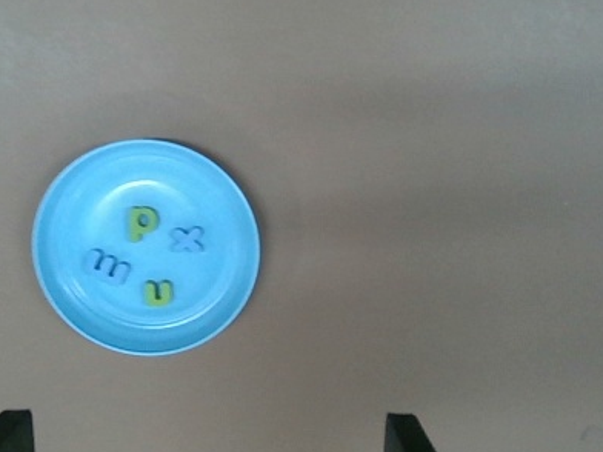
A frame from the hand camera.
In reality, the blue plate is 20 cm wide.
